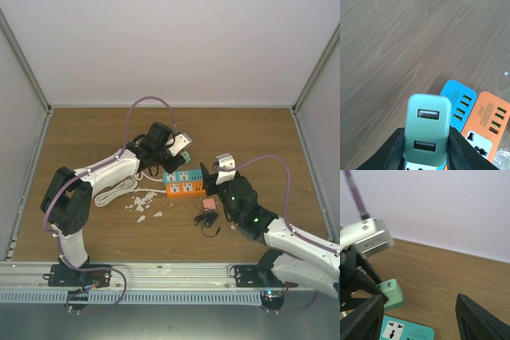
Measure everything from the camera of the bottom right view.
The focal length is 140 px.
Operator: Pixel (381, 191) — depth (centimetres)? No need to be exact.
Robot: 56 centimetres
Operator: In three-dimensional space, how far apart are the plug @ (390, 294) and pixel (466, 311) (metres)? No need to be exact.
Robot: 0.16 metres
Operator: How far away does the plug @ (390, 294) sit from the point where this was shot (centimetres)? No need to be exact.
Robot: 22 centimetres
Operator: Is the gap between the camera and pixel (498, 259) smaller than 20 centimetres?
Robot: No
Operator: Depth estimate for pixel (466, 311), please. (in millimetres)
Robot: 77 millimetres
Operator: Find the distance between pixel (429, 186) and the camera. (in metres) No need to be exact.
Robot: 0.49 metres
